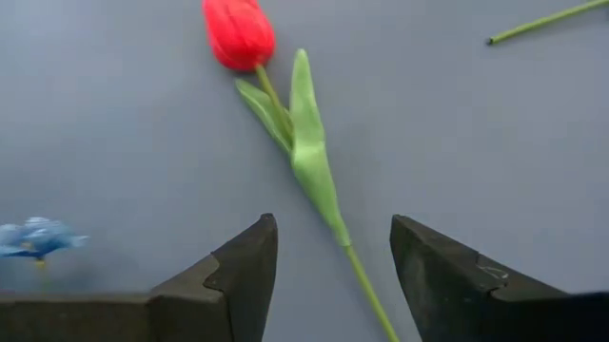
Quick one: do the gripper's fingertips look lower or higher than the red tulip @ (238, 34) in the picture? The gripper's fingertips are lower in the picture.
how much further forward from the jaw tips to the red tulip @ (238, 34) For the fingertips to be even with the red tulip @ (238, 34), the arm must advance 2.9 inches.
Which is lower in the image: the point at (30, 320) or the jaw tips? In the image, the point at (30, 320) appears lower than the jaw tips.
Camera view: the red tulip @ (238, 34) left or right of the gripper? With the gripper as reference, the red tulip @ (238, 34) sits to the left.
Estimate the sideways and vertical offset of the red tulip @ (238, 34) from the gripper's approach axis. The alignment correction needed for the red tulip @ (238, 34) in the gripper's frame is 1.8 inches to the left and 2.7 inches up.
